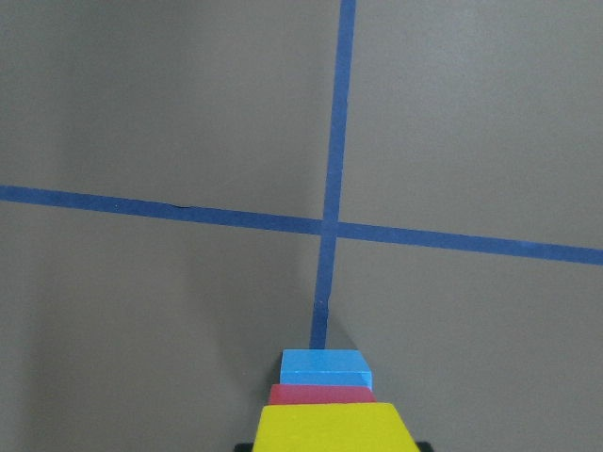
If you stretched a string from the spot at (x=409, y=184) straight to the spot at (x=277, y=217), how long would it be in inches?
3.4
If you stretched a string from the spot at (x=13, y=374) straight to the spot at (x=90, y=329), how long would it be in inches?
2.2
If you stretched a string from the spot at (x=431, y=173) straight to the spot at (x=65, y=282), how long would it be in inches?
9.5
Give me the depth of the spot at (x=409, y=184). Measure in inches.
11.0
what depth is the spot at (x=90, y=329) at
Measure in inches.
10.8
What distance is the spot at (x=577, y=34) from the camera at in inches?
11.1
